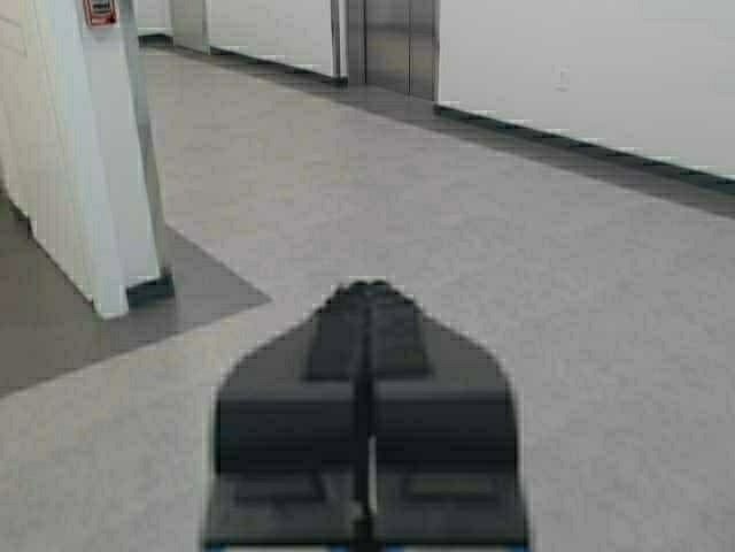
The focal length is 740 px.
Query: What's the distance to the elevator near <396, 44> from the camera position? Tell me briefly.
Result: It's about 483 centimetres away.
Query: Range to the point at <337, 174>? Tell me briefly.
Result: It's roughly 357 centimetres from the lens.
Query: The point at <662, 227> vs the point at <402, 115>, which is nearer the lens? Tell me briefly.
Result: The point at <662, 227> is nearer.
Query: Please tell me the depth of the point at <161, 355> as seen from the camera. Tell me briefly.
Result: It's about 217 centimetres away.
Query: Tell me how far into the scene the point at <348, 275> sits, measured from the camera. Tell me briefly.
Result: 256 centimetres from the camera.
Query: Give the depth of the point at <187, 313> relative to the camera. Tell me briefly.
Result: It's about 240 centimetres away.
Query: depth from camera for the point at <577, 67>
Tell me briefly.
Result: Looks like 358 centimetres.
